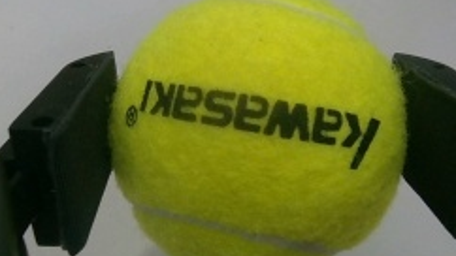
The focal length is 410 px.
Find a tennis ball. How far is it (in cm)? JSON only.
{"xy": [257, 121], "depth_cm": 8.1}
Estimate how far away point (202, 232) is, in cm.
8.8
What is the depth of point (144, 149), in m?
0.089
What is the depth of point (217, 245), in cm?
8.8
